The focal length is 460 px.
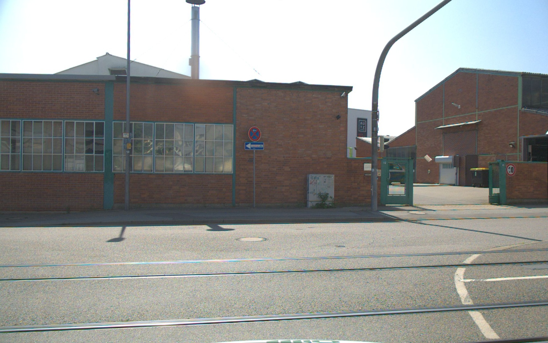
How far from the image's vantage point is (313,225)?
1460 cm

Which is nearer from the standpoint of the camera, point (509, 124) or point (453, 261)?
point (453, 261)

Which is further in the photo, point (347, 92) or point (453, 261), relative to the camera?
point (347, 92)

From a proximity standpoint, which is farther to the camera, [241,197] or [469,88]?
[469,88]

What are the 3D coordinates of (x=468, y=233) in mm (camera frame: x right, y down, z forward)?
(4935, 1612, 11965)

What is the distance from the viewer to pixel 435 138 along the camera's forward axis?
3954 cm

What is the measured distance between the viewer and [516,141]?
102 feet

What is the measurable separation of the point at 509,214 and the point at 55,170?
1857cm

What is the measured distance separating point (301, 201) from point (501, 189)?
34.0ft

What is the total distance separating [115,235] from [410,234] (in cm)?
760

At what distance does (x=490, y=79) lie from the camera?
33.3 meters

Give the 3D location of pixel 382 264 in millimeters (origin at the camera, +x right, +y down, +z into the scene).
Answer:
(1719, 1503, 7599)

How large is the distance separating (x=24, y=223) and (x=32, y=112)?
188 inches

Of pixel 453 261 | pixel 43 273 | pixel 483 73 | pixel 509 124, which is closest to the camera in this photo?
pixel 43 273

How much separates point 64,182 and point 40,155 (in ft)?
4.71

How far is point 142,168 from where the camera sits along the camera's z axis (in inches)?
741

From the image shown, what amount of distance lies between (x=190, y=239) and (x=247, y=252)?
2528 mm

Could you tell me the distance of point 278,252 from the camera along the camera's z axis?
8.99 metres

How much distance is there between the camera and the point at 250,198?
19.6 metres

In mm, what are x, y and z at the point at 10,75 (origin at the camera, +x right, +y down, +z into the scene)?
(-10634, -3530, 18290)

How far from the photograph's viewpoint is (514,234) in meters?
11.9

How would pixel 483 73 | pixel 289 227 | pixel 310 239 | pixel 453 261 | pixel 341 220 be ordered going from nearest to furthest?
pixel 453 261
pixel 310 239
pixel 289 227
pixel 341 220
pixel 483 73

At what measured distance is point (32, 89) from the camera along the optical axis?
18.5m
